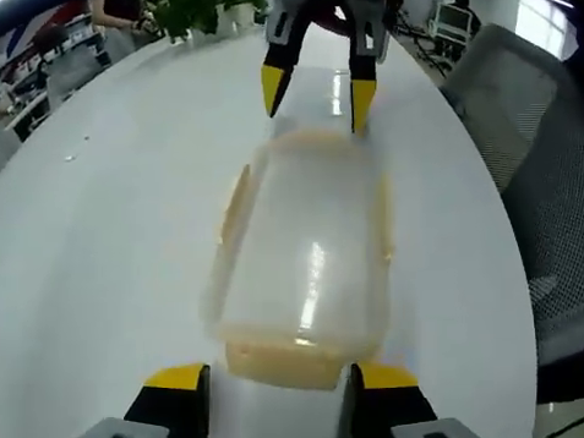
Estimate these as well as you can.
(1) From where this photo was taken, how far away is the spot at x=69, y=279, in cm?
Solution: Somewhere near 17.3 cm.
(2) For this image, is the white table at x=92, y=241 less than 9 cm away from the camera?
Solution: no
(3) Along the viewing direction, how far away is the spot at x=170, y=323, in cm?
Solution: 14.8 cm, roughly.
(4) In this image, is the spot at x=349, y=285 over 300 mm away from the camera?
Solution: no
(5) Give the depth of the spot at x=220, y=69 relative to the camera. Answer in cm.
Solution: Estimated at 44.3 cm.
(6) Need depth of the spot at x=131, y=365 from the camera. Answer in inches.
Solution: About 5.1 in from the camera.
